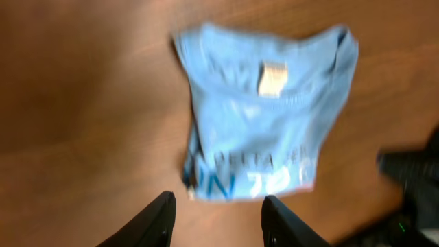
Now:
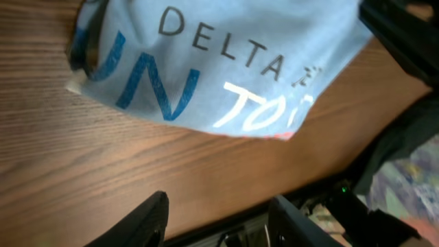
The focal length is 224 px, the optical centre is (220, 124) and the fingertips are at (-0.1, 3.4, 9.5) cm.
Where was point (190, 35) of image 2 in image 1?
[227, 159]
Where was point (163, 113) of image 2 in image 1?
[224, 194]
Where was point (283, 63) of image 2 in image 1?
[271, 156]
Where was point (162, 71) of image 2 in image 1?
[219, 178]
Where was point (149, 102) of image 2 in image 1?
[216, 192]
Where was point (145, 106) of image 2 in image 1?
[215, 194]
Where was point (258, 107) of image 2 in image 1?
[269, 178]
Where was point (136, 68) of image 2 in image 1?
[209, 180]
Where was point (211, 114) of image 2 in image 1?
[246, 189]
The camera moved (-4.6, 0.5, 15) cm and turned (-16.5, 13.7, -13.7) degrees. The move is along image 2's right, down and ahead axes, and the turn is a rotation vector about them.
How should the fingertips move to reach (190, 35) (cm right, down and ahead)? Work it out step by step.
Match in image 1: (227, 159)
Lens distortion: small
Without the rotation = (227, 159) rotated by (16.5, -13.7, 13.7) degrees = (172, 89)
Shift in y = 89 - 35 = 54 px
Pixels from centre = 89 - 124 = -35 px
Depth = (focal length * move down - pixels from centre * move ahead) / shift = (224 * 0.5 - (-35) * 15) / 54 = (112 - (-525)) / 54 = 637 / 54 = 11.8 cm
Right of the camera = (x - centre x) * depth / focal length = (190 - 220) * 11.8 / 224 = -1.6 cm
Down from the camera = (y - centre y) * depth / focal length = (35 - 124) * 11.8 / 224 = -4.7 cm
From the fingertips = (right, down, depth) - fingertips = (-1.6, -4.7, 11.8) - (-0.1, 3.4, 9.5) = (-1.5, -8.1, 2.3) cm
Between the fingers? no
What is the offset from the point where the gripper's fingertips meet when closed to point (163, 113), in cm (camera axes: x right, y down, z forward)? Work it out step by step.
Match in image 1: (224, 194)
Lens distortion: small, but the parallax is too slight for a reliable depth
Depth by eye ≈ 11.3 cm
Right of the camera = (x - centre x) * depth / focal length = (163 - 220) * 11.3 / 224 = -2.9 cm
Down from the camera = (y - centre y) * depth / focal length = (113 - 124) * 11.3 / 224 = -0.6 cm
From the fingertips = (right, down, depth) - fingertips = (-2.9, -0.6, 11.3) - (-0.1, 3.4, 9.5) = (-2.8, -4.0, 1.8) cm
Between the fingers? no
